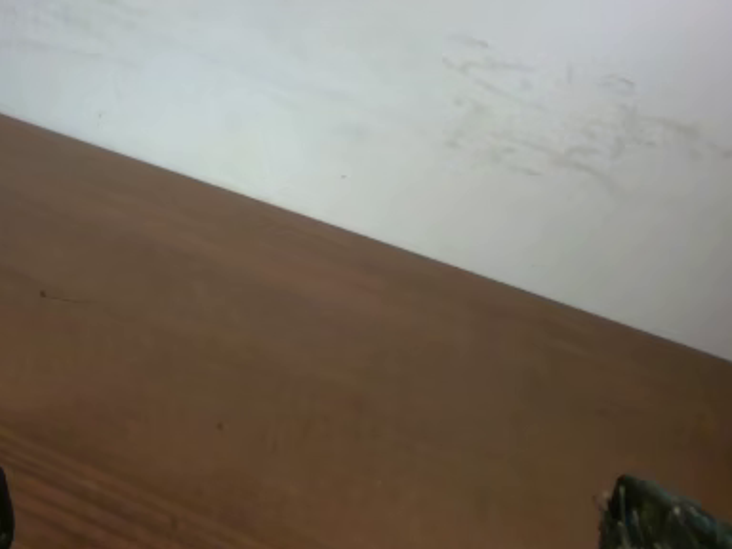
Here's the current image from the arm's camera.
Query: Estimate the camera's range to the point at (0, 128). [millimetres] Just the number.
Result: 604
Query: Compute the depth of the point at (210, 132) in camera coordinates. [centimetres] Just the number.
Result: 61.9
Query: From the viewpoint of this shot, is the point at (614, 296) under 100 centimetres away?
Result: Yep
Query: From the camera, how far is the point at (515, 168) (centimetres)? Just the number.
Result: 59.3
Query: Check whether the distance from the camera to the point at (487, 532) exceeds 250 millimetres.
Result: Yep
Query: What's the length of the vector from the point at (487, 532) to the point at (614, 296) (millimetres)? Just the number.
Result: 362
